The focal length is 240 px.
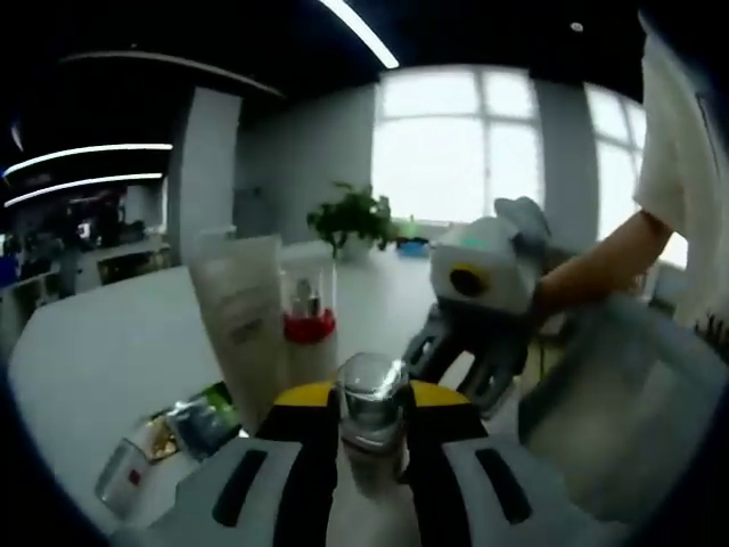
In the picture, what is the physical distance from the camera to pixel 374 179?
2.45 meters

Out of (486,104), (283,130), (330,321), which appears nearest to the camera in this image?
(330,321)

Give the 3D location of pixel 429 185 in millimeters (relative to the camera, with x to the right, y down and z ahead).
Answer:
(598, -869, 2249)

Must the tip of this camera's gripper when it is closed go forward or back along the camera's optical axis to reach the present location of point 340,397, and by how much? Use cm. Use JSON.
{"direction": "back", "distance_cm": 2.9}

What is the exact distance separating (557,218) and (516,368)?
2.43 meters

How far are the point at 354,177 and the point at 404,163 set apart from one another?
1.895ft

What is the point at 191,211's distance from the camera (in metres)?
2.14

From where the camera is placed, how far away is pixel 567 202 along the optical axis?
167.7 centimetres

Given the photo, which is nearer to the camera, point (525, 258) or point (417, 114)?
point (525, 258)

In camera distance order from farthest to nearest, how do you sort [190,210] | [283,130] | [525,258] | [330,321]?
[283,130]
[190,210]
[330,321]
[525,258]

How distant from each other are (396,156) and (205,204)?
225.6 centimetres

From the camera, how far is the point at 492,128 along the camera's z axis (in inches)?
73.15

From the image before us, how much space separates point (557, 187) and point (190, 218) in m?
3.86

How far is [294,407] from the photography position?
8.5 centimetres

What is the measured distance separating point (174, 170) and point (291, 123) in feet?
5.42

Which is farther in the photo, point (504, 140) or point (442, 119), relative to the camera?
point (442, 119)

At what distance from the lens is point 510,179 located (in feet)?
6.27

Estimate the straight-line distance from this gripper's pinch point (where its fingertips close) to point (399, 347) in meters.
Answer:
0.26

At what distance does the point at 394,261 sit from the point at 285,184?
8.089ft

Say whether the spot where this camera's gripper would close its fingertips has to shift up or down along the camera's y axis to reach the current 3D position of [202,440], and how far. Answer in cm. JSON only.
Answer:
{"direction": "down", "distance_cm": 11.1}

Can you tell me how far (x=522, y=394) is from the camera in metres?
0.23

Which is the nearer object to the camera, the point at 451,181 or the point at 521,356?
the point at 521,356

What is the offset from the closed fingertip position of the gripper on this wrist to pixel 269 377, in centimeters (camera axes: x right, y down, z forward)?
(-5.7, 1.2, 0.1)

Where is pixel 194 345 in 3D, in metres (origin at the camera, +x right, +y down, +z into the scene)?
(-0.292, 0.122, 0.312)

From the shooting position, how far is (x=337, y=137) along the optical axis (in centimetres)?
251.1

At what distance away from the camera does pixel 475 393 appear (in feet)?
0.43

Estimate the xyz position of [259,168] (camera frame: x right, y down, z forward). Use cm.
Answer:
(-160.9, -151.9, 302.4)
